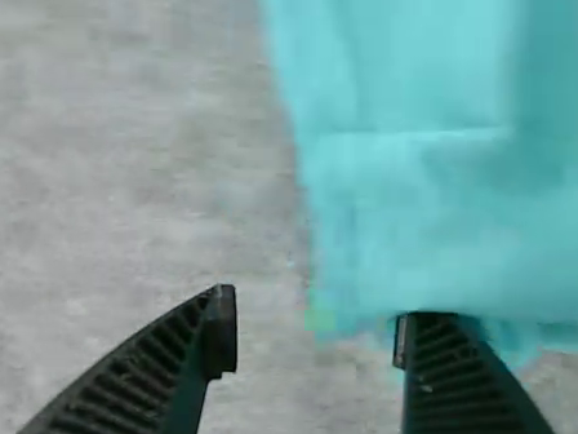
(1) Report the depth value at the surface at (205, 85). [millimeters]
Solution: 151 millimetres.
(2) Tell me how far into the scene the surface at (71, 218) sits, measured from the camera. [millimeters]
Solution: 165 millimetres.
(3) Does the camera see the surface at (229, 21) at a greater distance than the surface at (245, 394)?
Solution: No.
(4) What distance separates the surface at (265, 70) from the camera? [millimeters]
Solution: 149 millimetres.
